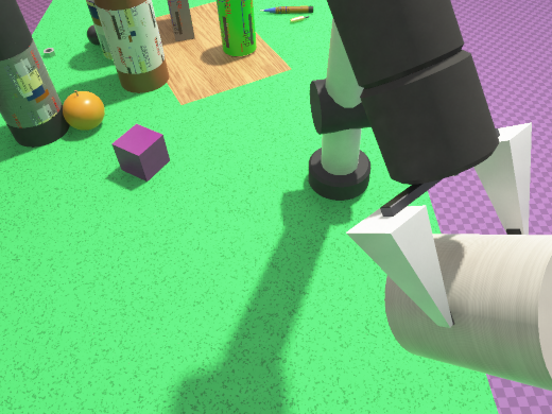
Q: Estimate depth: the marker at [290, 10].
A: 104.2 cm
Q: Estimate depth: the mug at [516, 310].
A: 26.8 cm
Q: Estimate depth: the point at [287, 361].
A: 54.4 cm
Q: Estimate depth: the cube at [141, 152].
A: 70.0 cm
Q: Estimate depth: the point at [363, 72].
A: 27.9 cm
